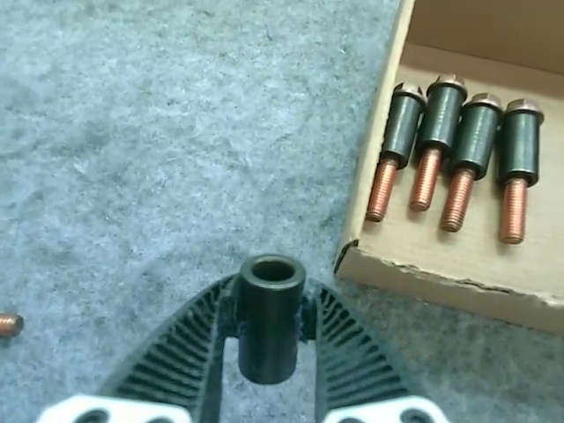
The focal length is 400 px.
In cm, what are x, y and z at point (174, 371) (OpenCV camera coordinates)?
(-2.5, 3.4, 8.4)

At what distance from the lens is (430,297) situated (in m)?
0.17

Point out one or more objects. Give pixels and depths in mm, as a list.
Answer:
- black sleeve (268, 317): 112 mm

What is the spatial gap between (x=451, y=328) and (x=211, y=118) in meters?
0.16

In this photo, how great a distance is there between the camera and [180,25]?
0.24m

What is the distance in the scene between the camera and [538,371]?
16.9cm

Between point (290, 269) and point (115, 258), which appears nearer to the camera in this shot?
point (290, 269)

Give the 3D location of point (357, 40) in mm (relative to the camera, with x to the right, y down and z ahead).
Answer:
(39, -102, 239)

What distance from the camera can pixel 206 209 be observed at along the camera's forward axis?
195 millimetres

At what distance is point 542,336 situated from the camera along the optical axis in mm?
175

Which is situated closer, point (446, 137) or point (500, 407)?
point (500, 407)

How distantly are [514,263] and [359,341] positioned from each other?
125 millimetres

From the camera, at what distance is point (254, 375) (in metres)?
0.12

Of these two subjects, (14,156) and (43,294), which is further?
(14,156)

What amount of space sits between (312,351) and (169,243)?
0.08m

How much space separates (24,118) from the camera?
0.700 ft

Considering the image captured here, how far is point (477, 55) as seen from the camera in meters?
0.23
